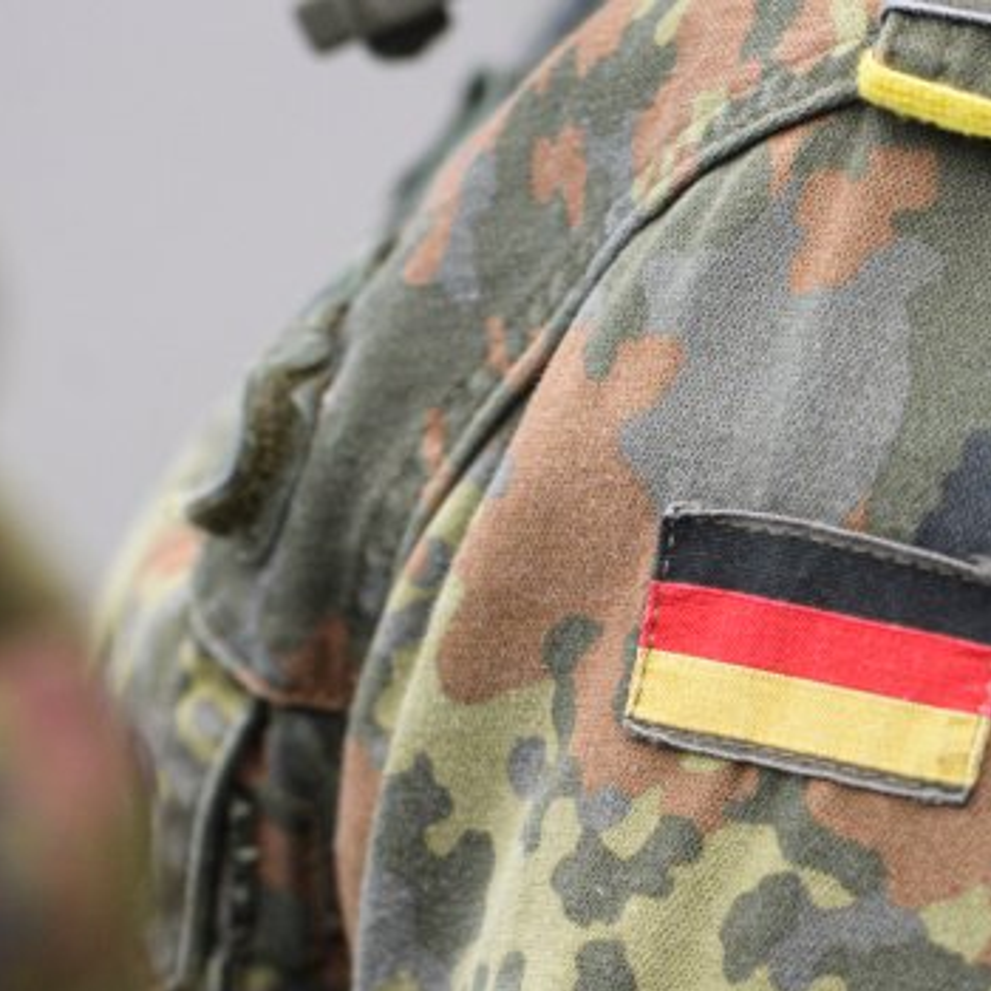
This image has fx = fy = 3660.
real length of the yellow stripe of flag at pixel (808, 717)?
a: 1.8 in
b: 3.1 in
a: 1.8 in
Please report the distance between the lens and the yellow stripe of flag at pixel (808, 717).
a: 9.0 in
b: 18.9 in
b: 18.9 in
